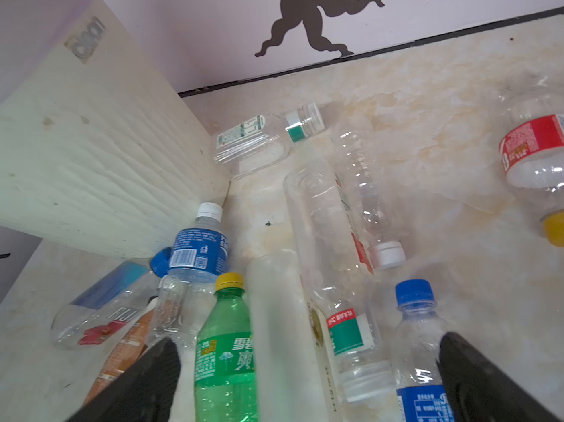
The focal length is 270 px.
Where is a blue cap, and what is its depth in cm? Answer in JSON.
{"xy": [413, 290], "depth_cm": 22.4}
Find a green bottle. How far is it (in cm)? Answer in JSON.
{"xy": [224, 386], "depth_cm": 22.4}
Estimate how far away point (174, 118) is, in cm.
32.5
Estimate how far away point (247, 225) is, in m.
0.37
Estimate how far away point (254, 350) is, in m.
0.24
